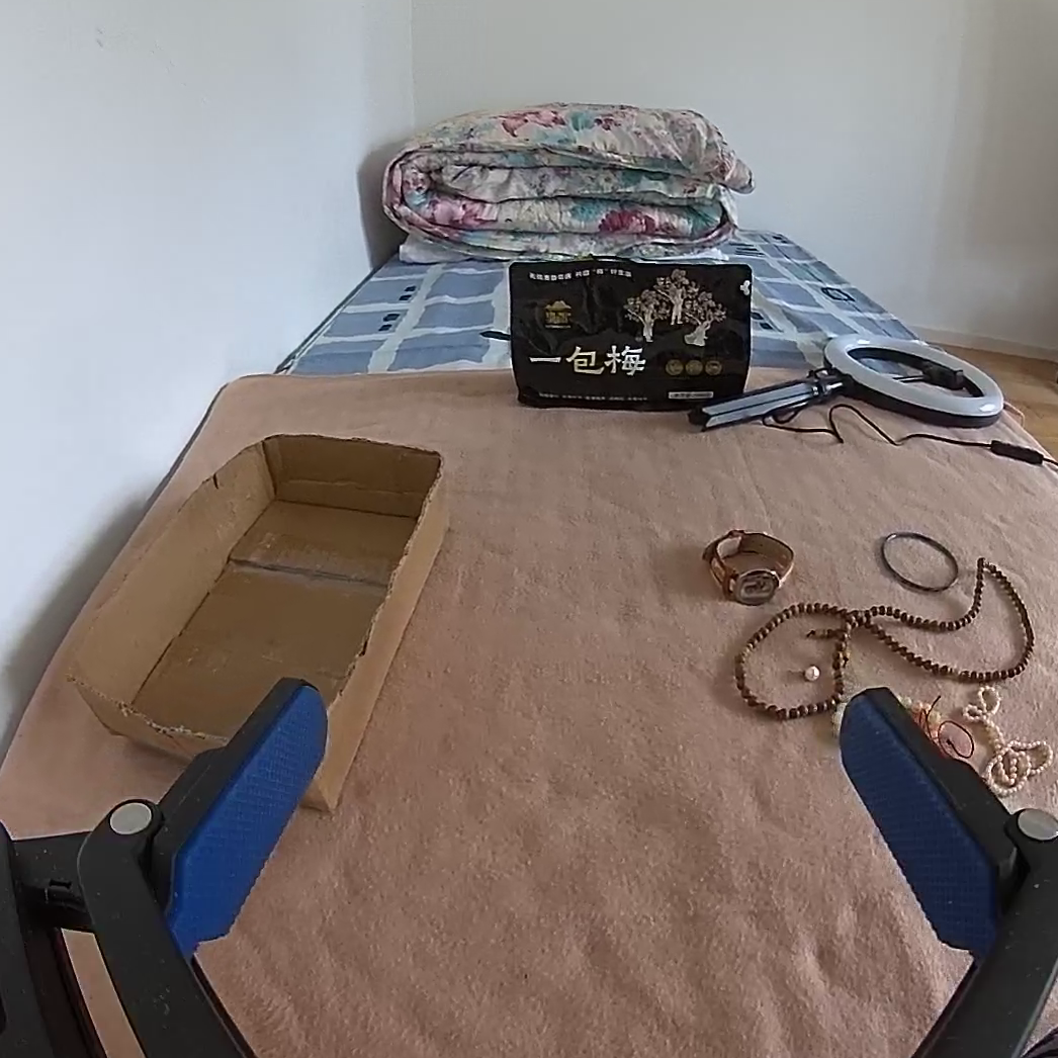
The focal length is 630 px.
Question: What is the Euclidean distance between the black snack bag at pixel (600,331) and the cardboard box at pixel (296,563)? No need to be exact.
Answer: 352mm

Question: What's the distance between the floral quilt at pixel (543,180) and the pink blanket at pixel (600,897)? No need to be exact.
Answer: 1200mm

